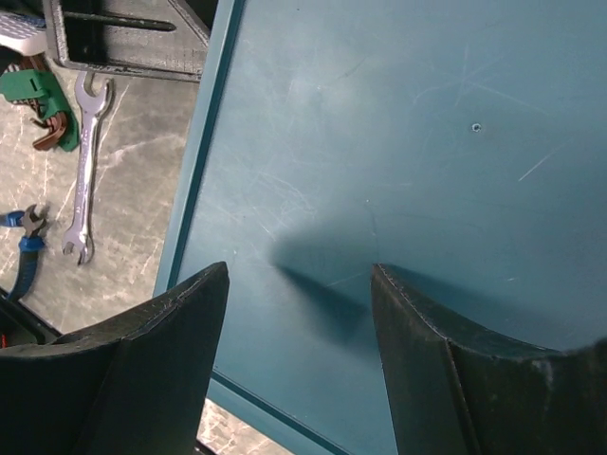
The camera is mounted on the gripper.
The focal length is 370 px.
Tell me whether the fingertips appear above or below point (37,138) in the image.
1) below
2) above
1
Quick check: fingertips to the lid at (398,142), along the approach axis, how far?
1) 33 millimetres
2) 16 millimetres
1
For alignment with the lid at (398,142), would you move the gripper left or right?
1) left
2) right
2
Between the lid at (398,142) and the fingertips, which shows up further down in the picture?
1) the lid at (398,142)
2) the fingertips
2
